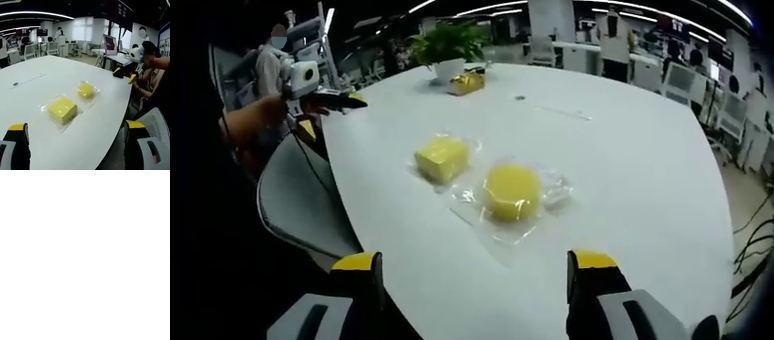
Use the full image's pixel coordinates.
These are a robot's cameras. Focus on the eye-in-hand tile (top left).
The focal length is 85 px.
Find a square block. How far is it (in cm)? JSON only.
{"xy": [62, 109], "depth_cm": 27.5}
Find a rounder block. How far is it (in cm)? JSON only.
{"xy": [86, 89], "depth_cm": 39.0}
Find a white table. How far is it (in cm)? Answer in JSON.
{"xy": [27, 92], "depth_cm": 39.6}
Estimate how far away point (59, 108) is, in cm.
27.6
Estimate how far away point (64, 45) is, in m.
3.571
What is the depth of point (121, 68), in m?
0.379
